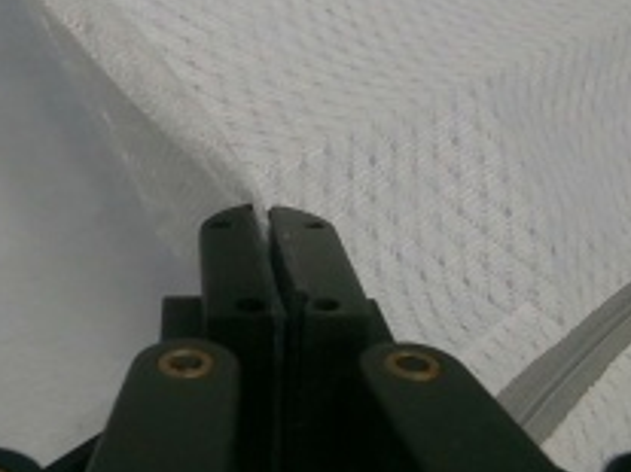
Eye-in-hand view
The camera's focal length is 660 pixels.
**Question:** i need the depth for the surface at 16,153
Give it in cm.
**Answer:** Roughly 13.3cm.

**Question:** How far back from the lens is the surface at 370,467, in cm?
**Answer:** The camera is 7.5cm from the surface at 370,467.

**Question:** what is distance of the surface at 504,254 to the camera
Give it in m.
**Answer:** Estimated at 0.164m.

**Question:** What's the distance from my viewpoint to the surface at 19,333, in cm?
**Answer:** Looks like 11.7cm.

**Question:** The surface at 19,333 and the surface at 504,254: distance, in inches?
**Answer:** Roughly 4.4in.

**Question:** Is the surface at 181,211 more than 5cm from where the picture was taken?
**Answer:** Yep

